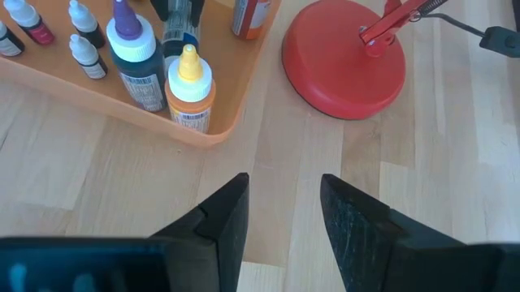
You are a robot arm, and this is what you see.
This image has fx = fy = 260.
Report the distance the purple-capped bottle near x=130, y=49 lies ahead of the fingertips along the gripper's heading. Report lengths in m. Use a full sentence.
The remaining forward travel before the fingers are even with the purple-capped bottle near x=130, y=49 is 0.079 m.

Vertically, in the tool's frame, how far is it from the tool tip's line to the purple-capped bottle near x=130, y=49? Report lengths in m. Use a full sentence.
To line the gripper up with the purple-capped bottle near x=130, y=49 in its own frame, it must move 0.055 m up.

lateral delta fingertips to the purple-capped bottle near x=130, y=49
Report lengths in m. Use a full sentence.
To line the gripper up with the purple-capped bottle near x=130, y=49, it needs to move 0.092 m left.

